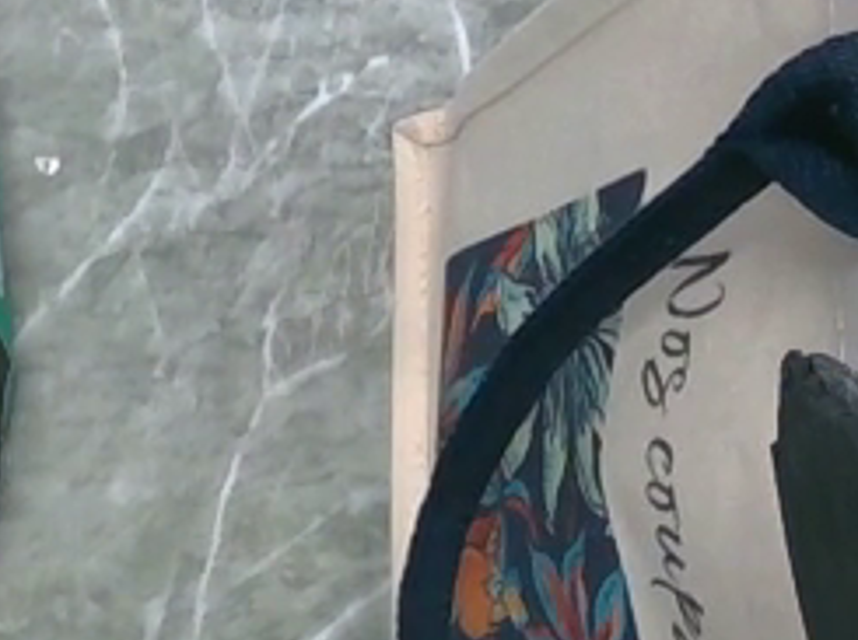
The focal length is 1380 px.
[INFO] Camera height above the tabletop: 43 cm.
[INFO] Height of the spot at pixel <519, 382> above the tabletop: 17 cm.
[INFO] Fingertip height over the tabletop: 29 cm.
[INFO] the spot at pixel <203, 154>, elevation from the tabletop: 0 cm.
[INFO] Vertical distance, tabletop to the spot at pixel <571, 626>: 14 cm.
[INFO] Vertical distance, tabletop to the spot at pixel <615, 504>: 17 cm.
